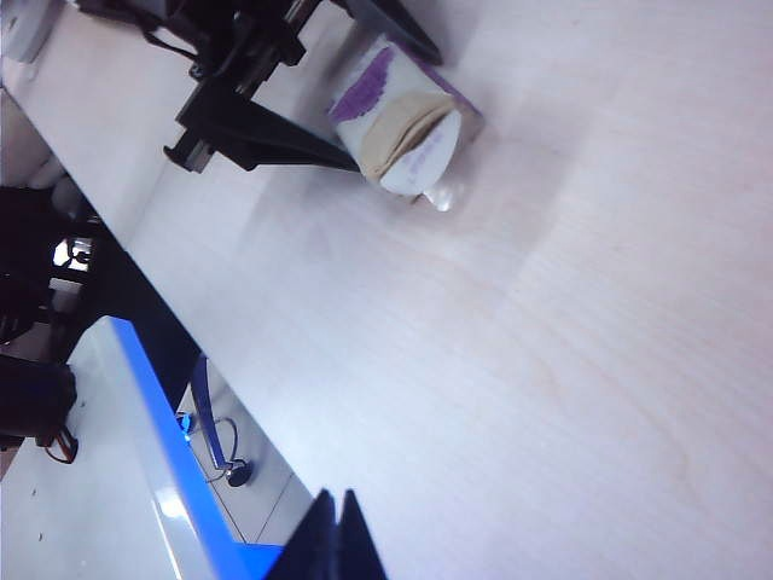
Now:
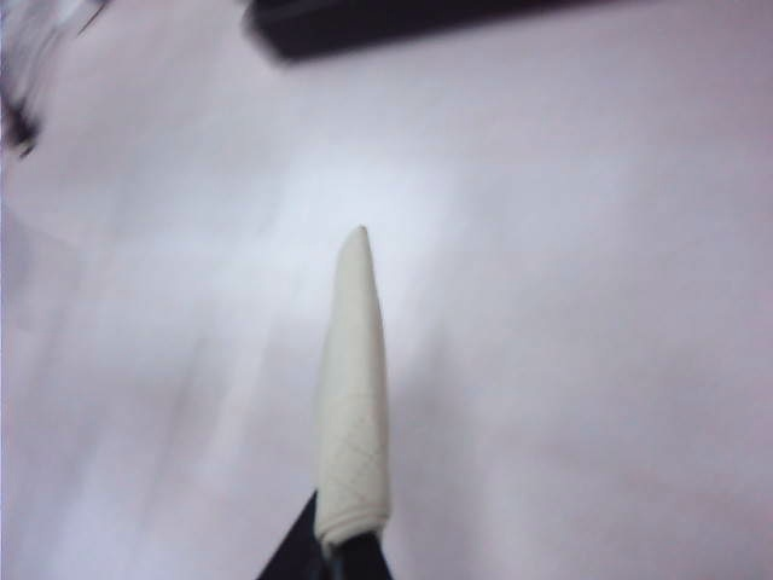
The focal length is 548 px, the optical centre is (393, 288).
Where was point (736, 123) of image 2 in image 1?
out of view
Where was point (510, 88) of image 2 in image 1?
out of view
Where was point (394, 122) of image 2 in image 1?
out of view
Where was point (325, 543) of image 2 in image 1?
on the gripper
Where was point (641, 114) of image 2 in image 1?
out of view
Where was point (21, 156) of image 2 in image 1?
out of view
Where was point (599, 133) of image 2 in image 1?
out of view
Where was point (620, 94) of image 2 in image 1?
out of view
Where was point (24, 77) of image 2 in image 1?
out of view
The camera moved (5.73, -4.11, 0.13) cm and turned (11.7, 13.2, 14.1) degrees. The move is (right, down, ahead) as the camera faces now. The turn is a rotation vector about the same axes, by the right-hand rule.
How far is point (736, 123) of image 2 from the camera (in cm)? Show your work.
Match in image 1: out of view, so can't triangulate
Depth by eye ~ 15.5 cm
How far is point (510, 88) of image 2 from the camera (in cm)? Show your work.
Match in image 1: out of view, so can't triangulate
Depth by eye ~ 20.2 cm
